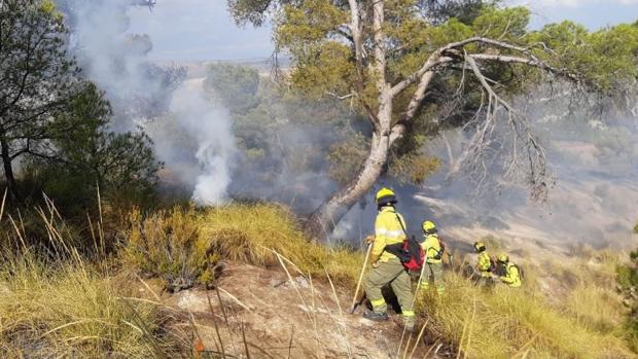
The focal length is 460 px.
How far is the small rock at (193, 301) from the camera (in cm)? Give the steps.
Edges: (177, 302), (208, 302)
Real span ≈ 29.3 cm
Span in the image = 208 - 177 = 31 px
Depth = focal length · real span / span in the image = 460 · 29.3 / 31 = 434.8 cm
